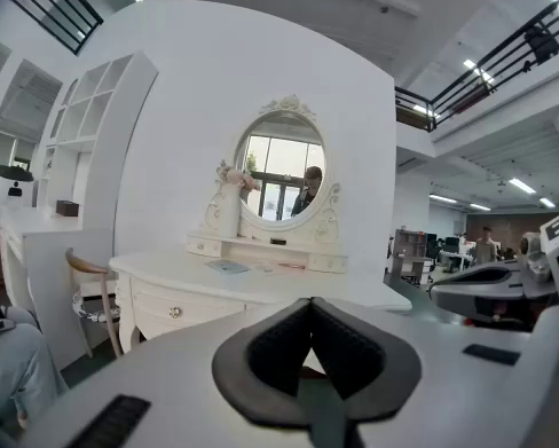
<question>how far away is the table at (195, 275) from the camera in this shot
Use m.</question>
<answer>It's about 0.517 m away.</answer>
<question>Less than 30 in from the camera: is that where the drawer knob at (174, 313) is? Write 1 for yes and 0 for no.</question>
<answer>1</answer>
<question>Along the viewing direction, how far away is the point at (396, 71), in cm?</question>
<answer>The point at (396, 71) sits about 238.3 cm away.</answer>
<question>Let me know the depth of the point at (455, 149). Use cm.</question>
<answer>Roughly 181.9 cm.</answer>
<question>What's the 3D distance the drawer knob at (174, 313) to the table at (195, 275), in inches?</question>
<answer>My estimate is 5.1 in.</answer>
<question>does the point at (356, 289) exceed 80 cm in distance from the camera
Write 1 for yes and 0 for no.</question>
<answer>0</answer>
